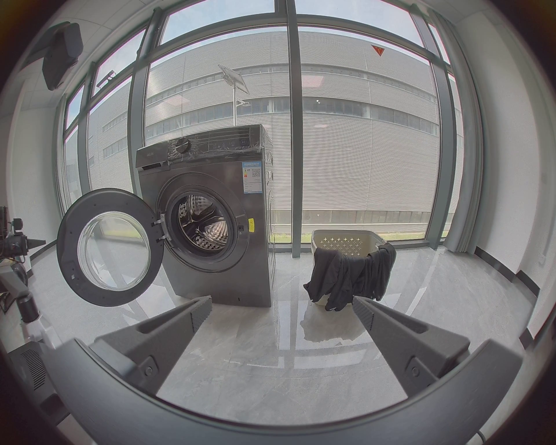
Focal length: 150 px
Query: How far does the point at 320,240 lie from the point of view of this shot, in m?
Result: 0.84 metres
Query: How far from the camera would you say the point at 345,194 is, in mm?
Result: 1145 millimetres
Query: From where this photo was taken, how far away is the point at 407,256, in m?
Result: 1.06 metres
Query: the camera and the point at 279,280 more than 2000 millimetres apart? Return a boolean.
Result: false
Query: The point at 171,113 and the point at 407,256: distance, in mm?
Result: 2422 millimetres
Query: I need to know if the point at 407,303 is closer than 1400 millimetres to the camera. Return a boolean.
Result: true
